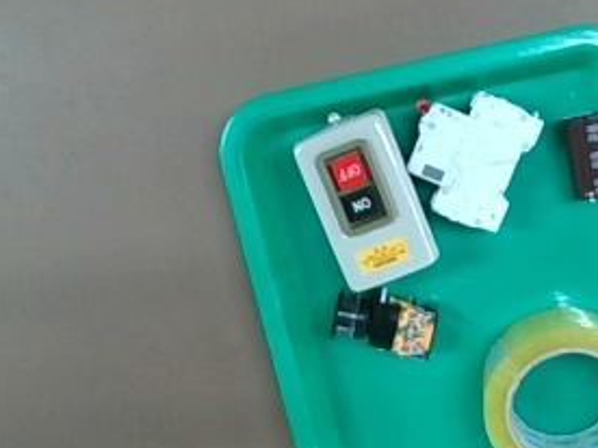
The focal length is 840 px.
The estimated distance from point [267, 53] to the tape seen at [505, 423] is 27.7 centimetres.
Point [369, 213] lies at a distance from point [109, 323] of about 20.7 centimetres.
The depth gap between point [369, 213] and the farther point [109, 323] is 9.0 centimetres.
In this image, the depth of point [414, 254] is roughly 50.5 centimetres.
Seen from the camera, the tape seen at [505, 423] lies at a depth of 51.2 centimetres.
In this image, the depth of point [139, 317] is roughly 58.9 centimetres.
